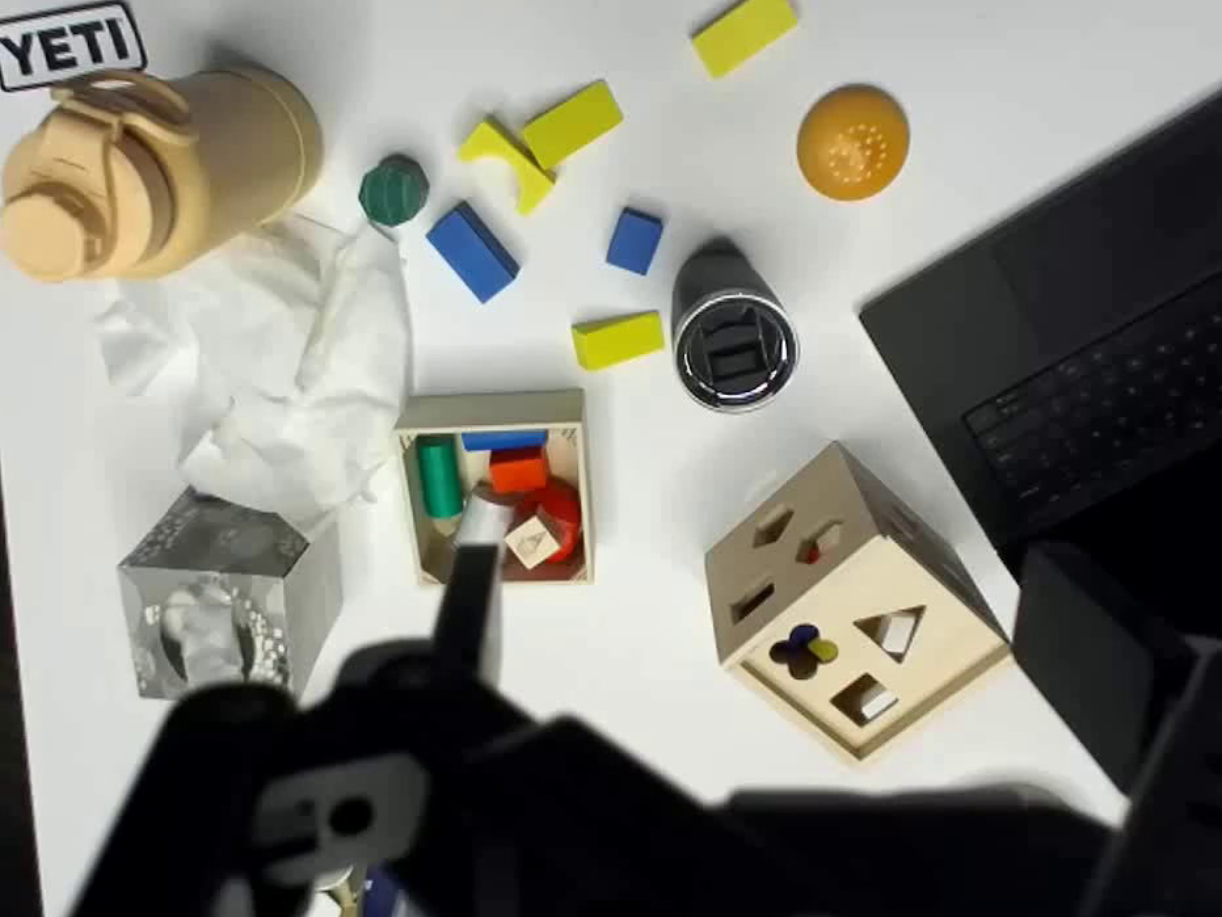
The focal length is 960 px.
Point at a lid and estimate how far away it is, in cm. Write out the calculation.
Location: (738, 343)
Edges: (736, 289), (736, 411)
Span in the image = 411 - 289 = 122 px
Physical span ≈ 7.2 cm
Depth = focal length · physical span / span in the image = 960 · 7.2 / 122 = 56.7 cm
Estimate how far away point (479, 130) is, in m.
0.62
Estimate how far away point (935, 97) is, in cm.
61.4
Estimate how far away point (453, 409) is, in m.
0.70
